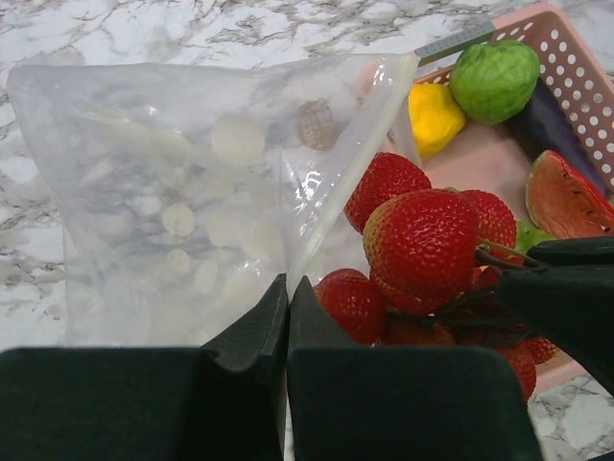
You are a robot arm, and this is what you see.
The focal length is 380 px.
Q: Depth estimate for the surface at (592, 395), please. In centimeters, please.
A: Around 35 cm
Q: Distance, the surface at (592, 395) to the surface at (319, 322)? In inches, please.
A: Around 15 in
